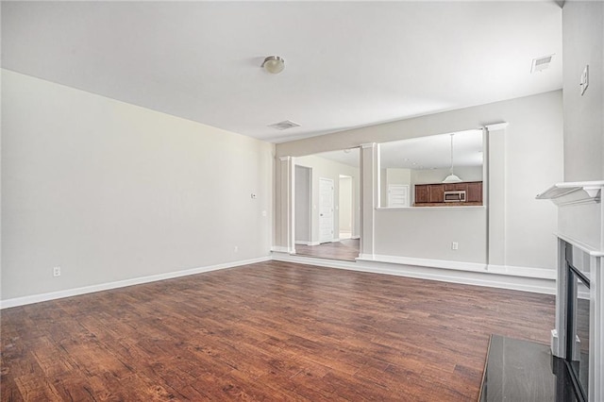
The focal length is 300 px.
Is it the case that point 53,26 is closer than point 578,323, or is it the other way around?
point 578,323

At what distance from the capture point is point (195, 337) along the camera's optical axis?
2617 millimetres

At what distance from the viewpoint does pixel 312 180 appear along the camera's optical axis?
8828 millimetres

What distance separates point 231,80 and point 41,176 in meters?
2.62

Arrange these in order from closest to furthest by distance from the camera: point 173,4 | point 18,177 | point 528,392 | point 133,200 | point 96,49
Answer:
point 528,392, point 173,4, point 96,49, point 18,177, point 133,200

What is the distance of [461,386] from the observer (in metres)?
1.88

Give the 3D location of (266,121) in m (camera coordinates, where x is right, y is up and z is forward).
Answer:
(-0.63, 1.42, 5.33)

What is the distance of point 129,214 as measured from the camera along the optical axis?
4496 millimetres

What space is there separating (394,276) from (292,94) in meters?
3.37

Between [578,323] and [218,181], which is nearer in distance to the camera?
[578,323]

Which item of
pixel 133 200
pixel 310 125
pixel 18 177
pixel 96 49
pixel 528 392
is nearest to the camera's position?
pixel 528 392

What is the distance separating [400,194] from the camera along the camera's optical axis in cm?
1123

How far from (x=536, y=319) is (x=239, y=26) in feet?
13.2

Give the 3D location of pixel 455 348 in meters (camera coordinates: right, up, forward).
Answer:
(1.23, -1.18, 2.40)

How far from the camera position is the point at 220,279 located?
4844 mm

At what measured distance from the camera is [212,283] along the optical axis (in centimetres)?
459

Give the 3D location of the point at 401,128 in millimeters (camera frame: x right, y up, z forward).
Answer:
(1758, 1275, 5277)

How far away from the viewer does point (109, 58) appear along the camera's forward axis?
3.10 m

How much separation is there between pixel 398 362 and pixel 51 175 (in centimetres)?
442

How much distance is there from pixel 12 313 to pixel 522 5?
562 cm

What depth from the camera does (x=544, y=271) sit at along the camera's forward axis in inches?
158

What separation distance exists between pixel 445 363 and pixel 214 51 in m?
3.38
